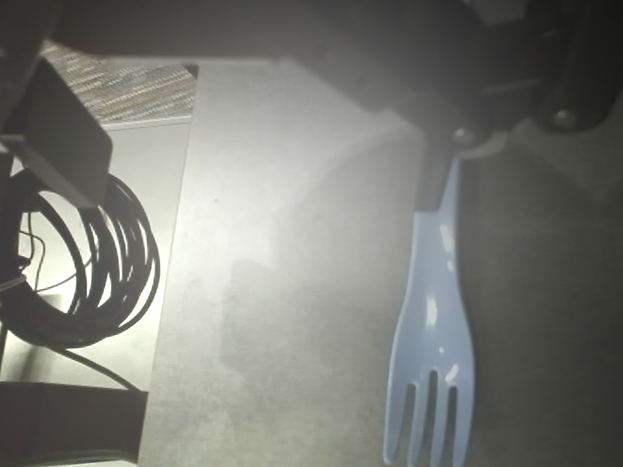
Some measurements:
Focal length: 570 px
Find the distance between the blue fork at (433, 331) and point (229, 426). 3 inches
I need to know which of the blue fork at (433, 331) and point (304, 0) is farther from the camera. the blue fork at (433, 331)
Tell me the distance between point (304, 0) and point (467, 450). 6 inches
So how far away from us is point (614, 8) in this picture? 3 inches
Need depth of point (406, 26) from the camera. 4 inches
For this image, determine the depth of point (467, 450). 7 inches
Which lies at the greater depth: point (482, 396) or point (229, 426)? point (229, 426)
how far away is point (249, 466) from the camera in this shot 8 inches
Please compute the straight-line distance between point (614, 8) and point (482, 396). 5 inches
